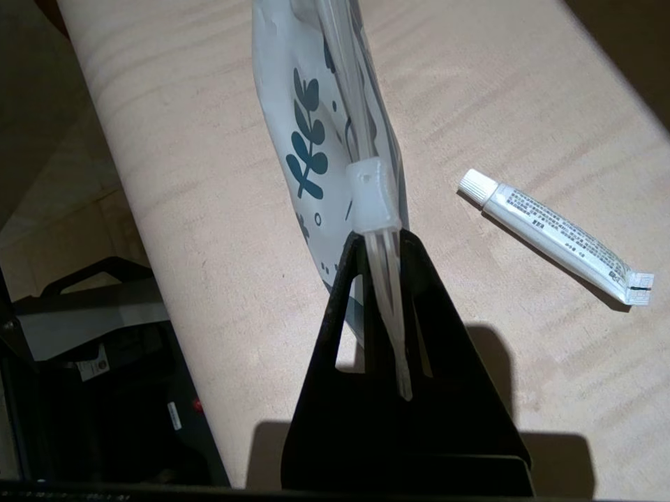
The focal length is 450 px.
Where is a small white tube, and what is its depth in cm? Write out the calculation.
Pixel: (532, 220)
Edges: (462, 178), (650, 297)
Apparent span = sqrt((650 - 462)^2 + (297 - 178)^2) = 222 px
Actual span ≈ 7.8 cm
Depth = focal length * actual span / apparent span = 450 * 7.8 / 222 = 15.8 cm
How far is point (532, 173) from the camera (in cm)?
17.9
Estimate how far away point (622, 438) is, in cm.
14.7
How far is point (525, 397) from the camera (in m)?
0.155
